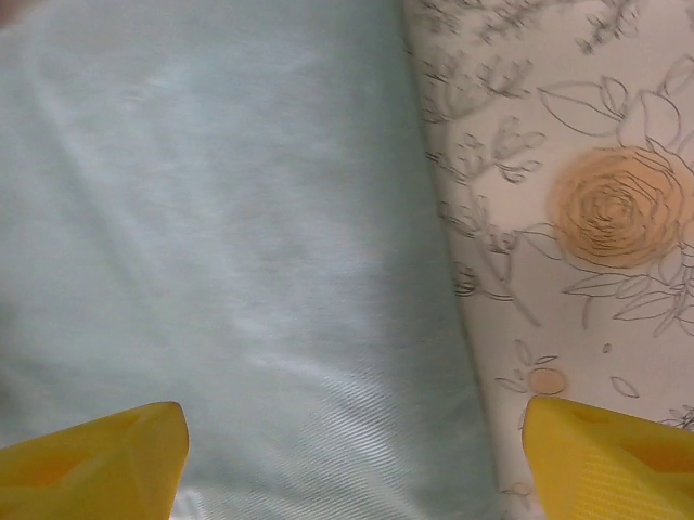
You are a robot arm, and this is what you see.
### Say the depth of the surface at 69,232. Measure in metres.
It's roughly 0.218 metres from the lens.

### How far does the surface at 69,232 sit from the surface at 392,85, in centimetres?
Looks like 18.3 centimetres.

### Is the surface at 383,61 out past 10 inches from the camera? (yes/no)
No.

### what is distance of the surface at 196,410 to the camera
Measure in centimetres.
The camera is 21.7 centimetres from the surface at 196,410.

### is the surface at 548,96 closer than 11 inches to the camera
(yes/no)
Yes.

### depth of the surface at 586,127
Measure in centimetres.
Roughly 13.0 centimetres.

